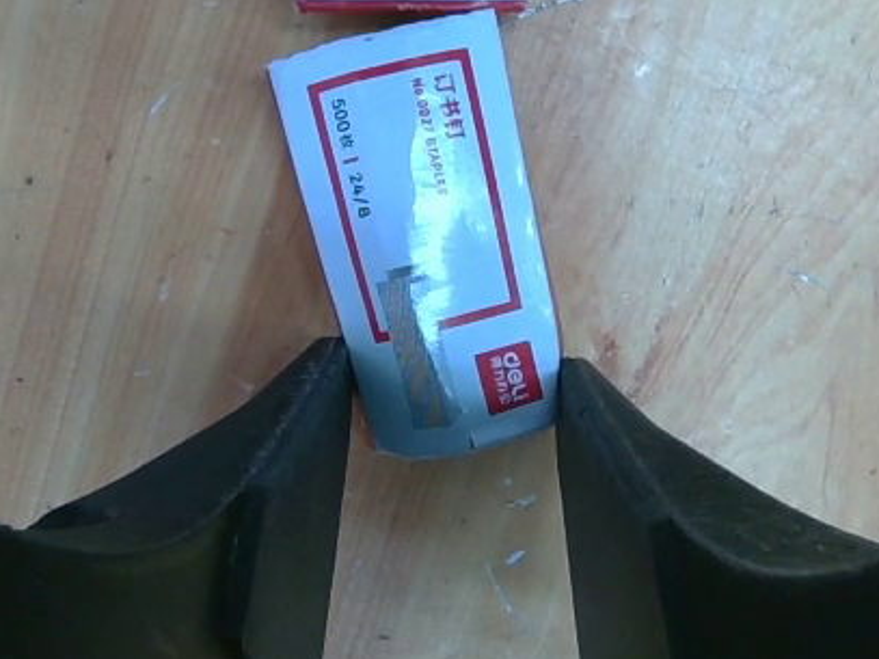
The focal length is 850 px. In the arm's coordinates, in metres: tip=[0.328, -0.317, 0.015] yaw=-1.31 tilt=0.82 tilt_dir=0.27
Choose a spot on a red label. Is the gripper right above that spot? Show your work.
Red label: pixel (510, 377)
Spot straight below the gripper: (453, 369)
Offset right in the picture ≈ 0.009 m
Offset up in the picture ≈ 0.001 m
Picture right, in the arm's axes = (cos(yaw), sin(yaw)) = (cos(-1.31), sin(-1.31)) = (0.258, -0.966)
Picture up, in the arm's axes = (-sin(yaw), cos(yaw)) = (0.966, 0.258)
Move = offset right × picture right + offset up × picture up = 0.009 × (0.258, -0.966) + 0.001 × (0.966, 0.258) = (0.003, -0.008) m
Target = tip + move = (0.328, -0.317) + (0.003, -0.008) = (0.331, -0.325) m
Distance to move = √(0.003² + (-0.008)²) = 0.009 m
Lined up (within 0.02 m)? 0.009 < 0.02, so yes
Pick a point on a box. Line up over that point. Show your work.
Box: pixel (398, 122)
Spot straight below the gripper: (453, 369)
Offset right in the picture ≈ -0.010 m
Offset up in the picture ≈ 0.042 m
Picture right, in the arm's axes = (cos(yaw), sin(yaw)) = (cos(-1.31), sin(-1.31)) = (0.258, -0.966)
Picture up, in the arm's axes = (-sin(yaw), cos(yaw)) = (0.966, 0.258)
Move = offset right × picture right + offset up × picture up = -0.010 × (0.258, -0.966) + 0.042 × (0.966, 0.258) = (0.038, 0.020) m
Target = tip + move = (0.328, -0.317) + (0.038, 0.020) = (0.366, -0.297) m
Distance to move = √(0.038² + 0.020²) = 0.043 m
Lined up to begin with (within 0.02 m)? 0.043 ≥ 0.02, so no
